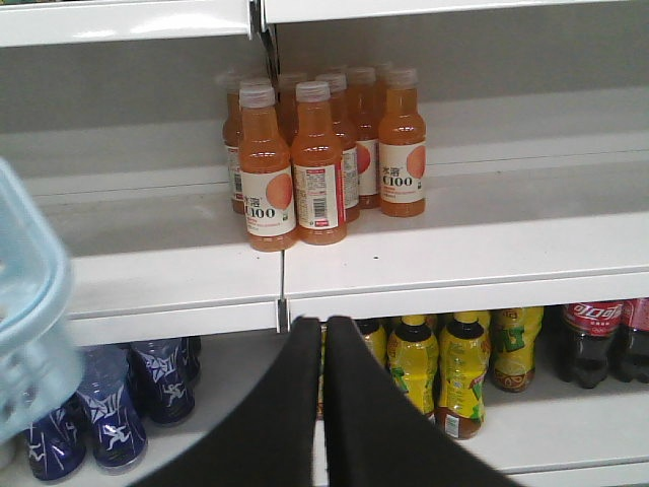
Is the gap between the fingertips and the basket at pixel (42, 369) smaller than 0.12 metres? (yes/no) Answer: no
